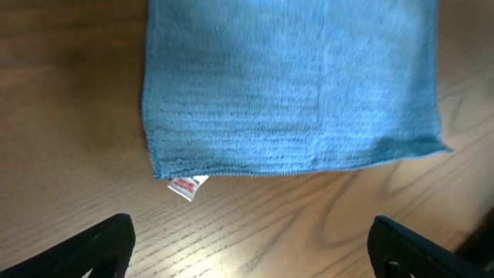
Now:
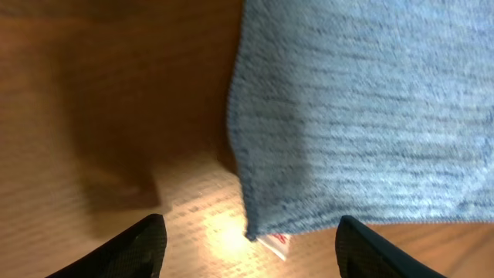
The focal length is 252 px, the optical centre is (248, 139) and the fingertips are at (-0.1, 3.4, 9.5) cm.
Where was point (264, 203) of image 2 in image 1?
[165, 159]
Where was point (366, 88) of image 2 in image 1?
[227, 91]
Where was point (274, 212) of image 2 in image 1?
[173, 165]
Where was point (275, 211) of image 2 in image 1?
[173, 164]
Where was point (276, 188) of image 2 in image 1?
[175, 152]
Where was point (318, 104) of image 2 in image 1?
[199, 103]
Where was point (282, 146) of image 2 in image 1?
[180, 128]
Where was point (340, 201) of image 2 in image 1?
[224, 161]
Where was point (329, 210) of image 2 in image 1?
[215, 166]
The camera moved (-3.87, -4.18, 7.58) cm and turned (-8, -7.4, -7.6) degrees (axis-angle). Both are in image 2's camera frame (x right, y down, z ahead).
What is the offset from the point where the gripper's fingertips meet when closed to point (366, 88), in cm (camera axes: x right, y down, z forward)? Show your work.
Match in image 1: (227, 91)
Lens distortion: small
Corrected for the turn = (227, 91) rotated by (8, 7.4, 7.6) degrees = (269, 53)
Disparity in x = 269 - 366 = -97 px
Pixels from centre = 269 - 248 = 21 px
Depth = (focal length * move right - pixels from centre * move ahead) / disparity = (252 * (-3.87) - 21 * 7.58) / (-97) = (-975.24 - 159.18) / (-97) = -1134.42 / (-97) = 11.7 cm
Right of the camera = (x - centre x) * depth / focal length = (366 - 248) * 11.7 / 252 = 5.5 cm
Down from the camera = (y - centre y) * depth / focal length = (88 - 139) * 11.7 / 252 = -2.4 cm
Offset = (right, down, depth) - fingertips = (5.5, -2.4, 11.7) - (-0.1, 3.4, 9.5) = (5.6, -5.8, 2.2) cm
Between the fingers? no
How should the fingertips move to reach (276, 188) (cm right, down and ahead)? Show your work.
Match in image 1: (175, 152)
Lens distortion: small
Corrected for the turn = (175, 152) rotated by (8, 7.4, 7.6) degrees = (210, 109)
Disparity in y = 109 - 188 = -79 px
Pixels from centre = 109 - 139 = -30 px
Depth = (focal length * move down - pixels from centre * move ahead) / disparity = (252 * (-4.18) - (-30) * 7.58) / (-79) = (-1053.36 - (-227.4)) / (-79) = -825.96 / (-79) = 10.5 cm
Right of the camera = (x - centre x) * depth / focal length = (276 - 248) * 10.5 / 252 = 1.2 cm
Down from the camera = (y - centre y) * depth / focal length = (188 - 139) * 10.5 / 252 = 2.0 cm
Offset = (right, down, depth) - fingertips = (1.2, 2.0, 10.5) - (-0.1, 3.4, 9.5) = (1.3, -1.4, 1.0) cm
Between the fingers? maybe
